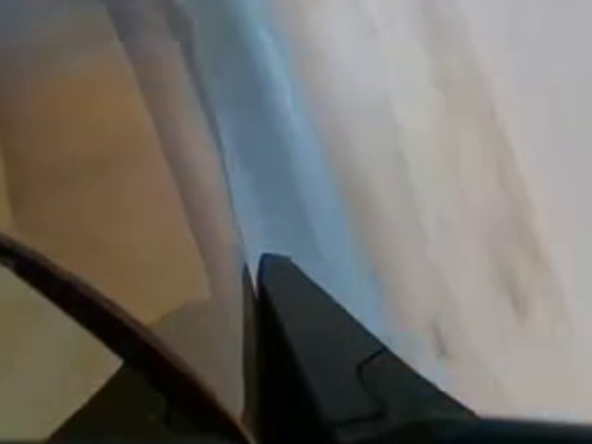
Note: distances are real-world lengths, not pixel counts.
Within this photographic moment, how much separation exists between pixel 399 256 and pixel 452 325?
1.05 inches

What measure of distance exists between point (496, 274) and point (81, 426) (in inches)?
7.82

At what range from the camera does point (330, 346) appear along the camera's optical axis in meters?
0.079

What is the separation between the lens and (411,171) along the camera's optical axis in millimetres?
236

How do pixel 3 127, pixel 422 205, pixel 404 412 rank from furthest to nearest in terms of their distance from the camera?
pixel 422 205, pixel 3 127, pixel 404 412

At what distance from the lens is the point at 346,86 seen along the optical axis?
23.1 centimetres

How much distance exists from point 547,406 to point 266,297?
18.4 centimetres

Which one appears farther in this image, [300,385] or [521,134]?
[521,134]

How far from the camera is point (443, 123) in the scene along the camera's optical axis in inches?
9.27

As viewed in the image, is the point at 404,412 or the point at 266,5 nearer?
the point at 404,412

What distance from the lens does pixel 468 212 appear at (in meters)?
0.240

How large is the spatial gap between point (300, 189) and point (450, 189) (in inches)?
1.80

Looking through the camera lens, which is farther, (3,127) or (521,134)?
(521,134)

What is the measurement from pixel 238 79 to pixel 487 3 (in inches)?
3.03

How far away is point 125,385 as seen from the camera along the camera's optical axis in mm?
68

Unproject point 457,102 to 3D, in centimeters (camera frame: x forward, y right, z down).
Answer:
(23.5, 4.7, -3.6)

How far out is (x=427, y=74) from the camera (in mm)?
233

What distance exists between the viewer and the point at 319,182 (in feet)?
0.750

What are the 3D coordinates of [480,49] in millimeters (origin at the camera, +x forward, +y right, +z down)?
(233, 53, -52)

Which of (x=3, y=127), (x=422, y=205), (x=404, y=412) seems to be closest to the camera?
(x=404, y=412)

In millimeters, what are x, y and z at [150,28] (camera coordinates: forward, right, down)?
(215, -43, -57)

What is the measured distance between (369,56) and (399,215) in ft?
0.160

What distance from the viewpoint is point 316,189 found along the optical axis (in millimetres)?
229
